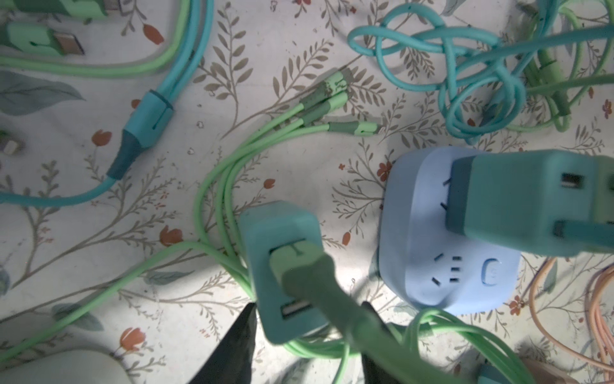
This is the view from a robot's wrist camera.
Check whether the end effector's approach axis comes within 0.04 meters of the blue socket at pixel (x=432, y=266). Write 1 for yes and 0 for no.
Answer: 0
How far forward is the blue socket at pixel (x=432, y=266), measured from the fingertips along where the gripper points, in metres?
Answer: roughly 0.033 meters
